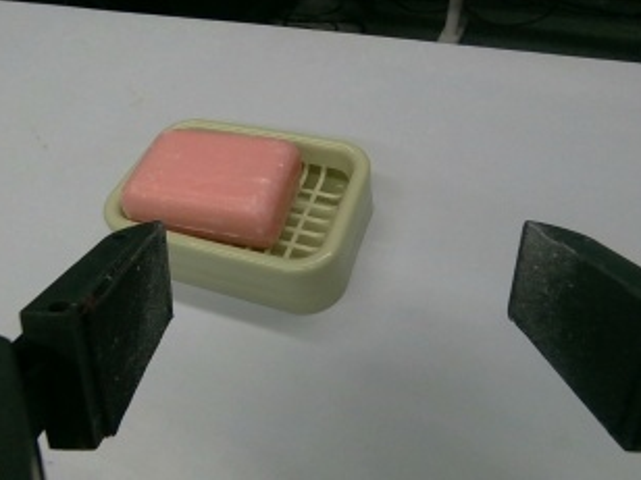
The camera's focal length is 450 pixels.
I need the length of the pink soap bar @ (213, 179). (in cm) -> 7.7 centimetres
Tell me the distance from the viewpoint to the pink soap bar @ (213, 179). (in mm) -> 207 millimetres
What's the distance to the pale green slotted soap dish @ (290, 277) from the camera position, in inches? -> 7.5 inches
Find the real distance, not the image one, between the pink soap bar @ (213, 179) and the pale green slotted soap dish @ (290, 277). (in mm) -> 58 millimetres
